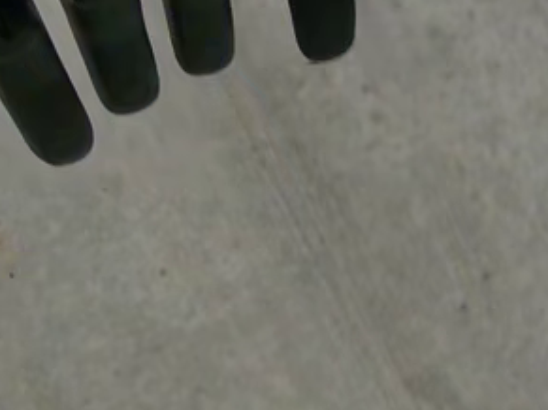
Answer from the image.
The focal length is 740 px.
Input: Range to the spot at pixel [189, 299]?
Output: It's 65 cm away.
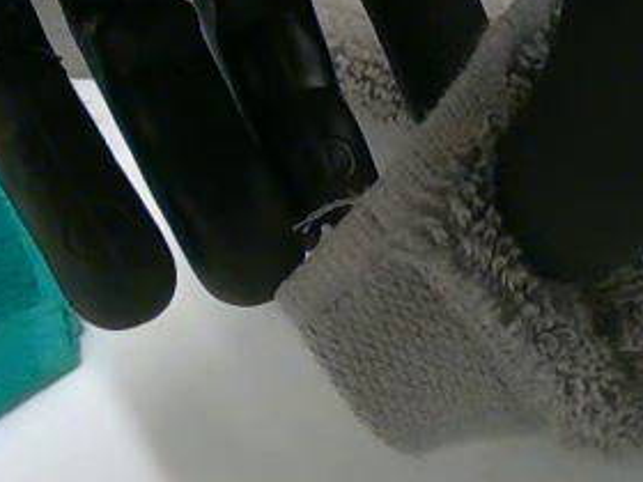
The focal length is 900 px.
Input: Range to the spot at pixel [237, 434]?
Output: It's 17 cm away.
